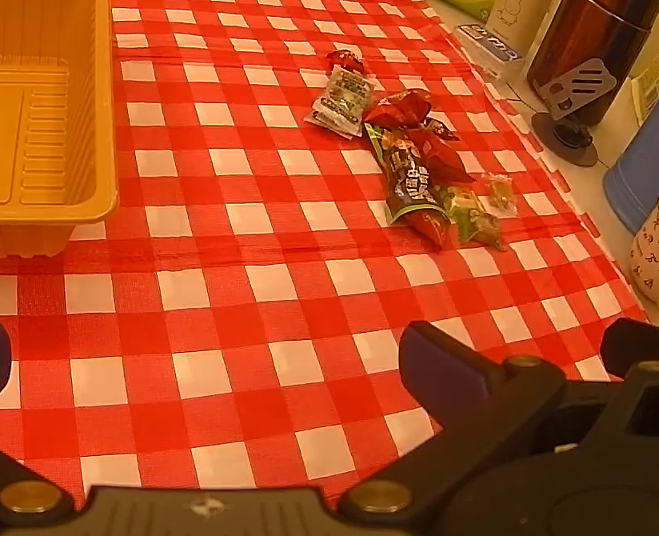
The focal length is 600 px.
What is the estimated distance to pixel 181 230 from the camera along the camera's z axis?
1.235 feet

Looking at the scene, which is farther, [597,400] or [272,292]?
[272,292]

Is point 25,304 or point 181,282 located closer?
point 25,304

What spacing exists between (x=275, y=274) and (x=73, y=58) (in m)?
0.25

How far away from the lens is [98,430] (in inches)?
10.94

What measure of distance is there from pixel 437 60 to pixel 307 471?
0.49m

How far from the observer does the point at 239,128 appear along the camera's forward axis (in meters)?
0.46

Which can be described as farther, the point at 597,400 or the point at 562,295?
the point at 562,295

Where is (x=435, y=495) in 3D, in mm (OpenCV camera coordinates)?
(14, 28, 68)

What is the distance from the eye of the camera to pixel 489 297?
428 millimetres

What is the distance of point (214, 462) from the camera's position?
0.29 metres

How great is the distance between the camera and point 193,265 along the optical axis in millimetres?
363

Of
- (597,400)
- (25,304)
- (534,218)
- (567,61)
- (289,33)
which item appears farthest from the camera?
(567,61)

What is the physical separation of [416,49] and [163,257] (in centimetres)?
42.3

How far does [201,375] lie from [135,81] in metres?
0.27

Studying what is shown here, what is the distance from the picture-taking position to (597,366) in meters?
0.42

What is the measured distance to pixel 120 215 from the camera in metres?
0.37

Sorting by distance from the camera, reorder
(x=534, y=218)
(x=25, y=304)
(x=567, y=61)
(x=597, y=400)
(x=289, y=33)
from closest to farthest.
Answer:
(x=597, y=400) → (x=25, y=304) → (x=534, y=218) → (x=289, y=33) → (x=567, y=61)

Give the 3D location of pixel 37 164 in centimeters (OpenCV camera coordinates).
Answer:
(-20.0, -6.9, 37.0)

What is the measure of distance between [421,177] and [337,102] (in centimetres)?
10.1

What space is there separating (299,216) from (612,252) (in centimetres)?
31.1

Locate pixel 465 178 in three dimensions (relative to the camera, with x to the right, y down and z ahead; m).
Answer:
(0.115, -0.071, 0.487)

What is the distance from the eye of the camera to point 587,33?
603mm
